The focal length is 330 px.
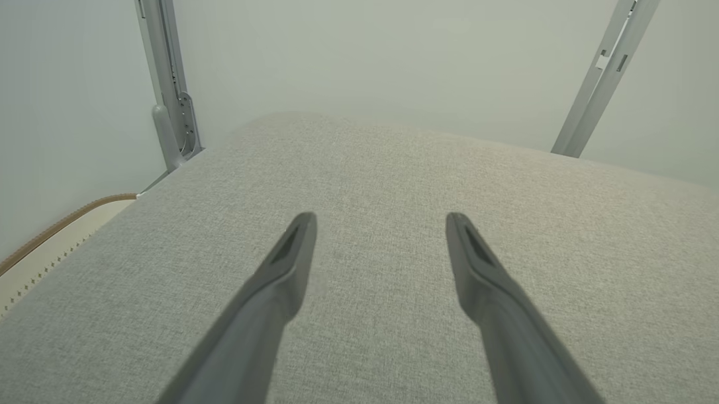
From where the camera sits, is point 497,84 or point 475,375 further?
point 497,84

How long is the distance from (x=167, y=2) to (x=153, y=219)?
0.697 m

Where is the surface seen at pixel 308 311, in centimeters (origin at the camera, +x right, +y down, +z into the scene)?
(-3.4, 7.4, 21.7)

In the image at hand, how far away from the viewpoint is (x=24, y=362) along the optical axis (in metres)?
0.185

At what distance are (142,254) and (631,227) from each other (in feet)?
1.490

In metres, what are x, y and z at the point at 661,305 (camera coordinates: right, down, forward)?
(0.240, 0.083, 0.238)

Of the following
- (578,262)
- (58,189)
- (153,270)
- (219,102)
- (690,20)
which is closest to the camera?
(153,270)

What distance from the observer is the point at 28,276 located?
46.6cm

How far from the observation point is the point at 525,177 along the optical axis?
386mm

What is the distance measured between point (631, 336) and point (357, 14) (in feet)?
2.380

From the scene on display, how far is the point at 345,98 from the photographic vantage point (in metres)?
0.800

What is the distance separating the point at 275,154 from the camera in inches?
15.26

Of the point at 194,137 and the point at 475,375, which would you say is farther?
the point at 194,137

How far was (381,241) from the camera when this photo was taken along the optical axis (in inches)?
10.68

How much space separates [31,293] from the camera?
228mm

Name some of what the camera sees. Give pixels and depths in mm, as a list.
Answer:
- basket (33, 262): 474 mm

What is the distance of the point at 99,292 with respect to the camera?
0.723 feet

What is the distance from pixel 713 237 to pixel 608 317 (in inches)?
8.98
